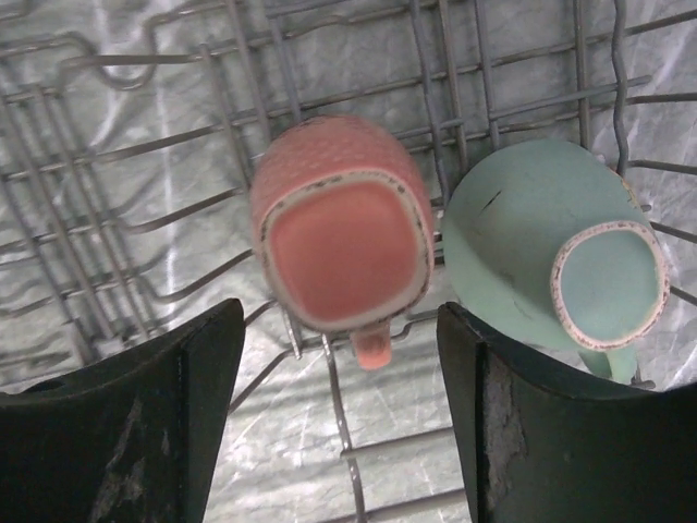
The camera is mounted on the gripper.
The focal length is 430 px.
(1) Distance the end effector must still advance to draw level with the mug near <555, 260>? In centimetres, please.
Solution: 0.7 centimetres.
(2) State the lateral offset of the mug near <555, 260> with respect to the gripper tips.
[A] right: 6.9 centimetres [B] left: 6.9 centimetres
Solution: [A] right: 6.9 centimetres
